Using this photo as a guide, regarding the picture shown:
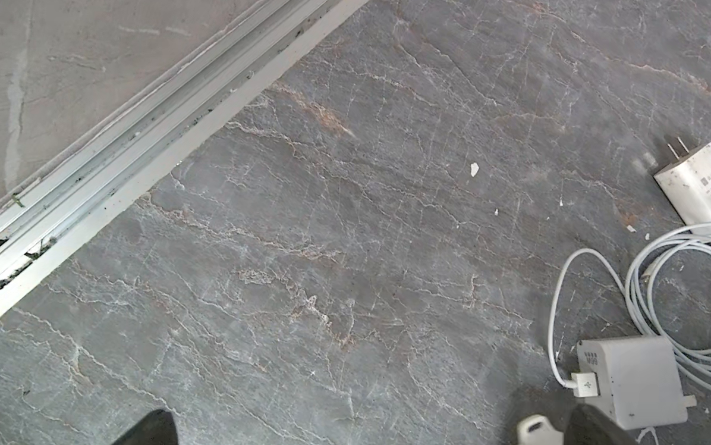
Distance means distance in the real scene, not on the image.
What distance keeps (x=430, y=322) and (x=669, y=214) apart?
0.699ft

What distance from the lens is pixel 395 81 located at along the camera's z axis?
0.304 m

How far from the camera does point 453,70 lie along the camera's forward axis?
312 mm

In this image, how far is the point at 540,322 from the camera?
0.906 feet

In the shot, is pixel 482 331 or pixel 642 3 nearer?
pixel 482 331

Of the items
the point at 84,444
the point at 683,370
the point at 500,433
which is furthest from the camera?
the point at 683,370

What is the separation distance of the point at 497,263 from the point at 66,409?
0.278 meters

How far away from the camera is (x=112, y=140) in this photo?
0.315 meters

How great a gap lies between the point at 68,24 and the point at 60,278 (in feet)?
0.467

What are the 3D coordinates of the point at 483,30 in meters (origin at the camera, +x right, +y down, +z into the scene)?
(0.108, -0.150, 0.323)

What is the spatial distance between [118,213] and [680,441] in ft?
1.322

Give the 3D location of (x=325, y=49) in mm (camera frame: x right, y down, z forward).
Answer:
(-22, -125, 304)

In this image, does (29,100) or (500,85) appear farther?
(500,85)

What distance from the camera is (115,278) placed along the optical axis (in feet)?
0.834

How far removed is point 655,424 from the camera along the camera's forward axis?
0.243 meters

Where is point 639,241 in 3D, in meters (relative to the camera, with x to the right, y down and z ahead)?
(0.220, 0.014, 0.297)

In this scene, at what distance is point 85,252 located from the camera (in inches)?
10.07

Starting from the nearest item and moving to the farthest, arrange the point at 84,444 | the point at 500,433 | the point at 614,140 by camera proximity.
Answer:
1. the point at 84,444
2. the point at 500,433
3. the point at 614,140

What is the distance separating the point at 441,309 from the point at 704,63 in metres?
0.326

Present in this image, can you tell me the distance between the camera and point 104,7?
0.254 metres

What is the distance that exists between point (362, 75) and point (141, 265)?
0.195 metres

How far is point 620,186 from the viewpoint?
306mm

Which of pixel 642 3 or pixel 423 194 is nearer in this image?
pixel 423 194
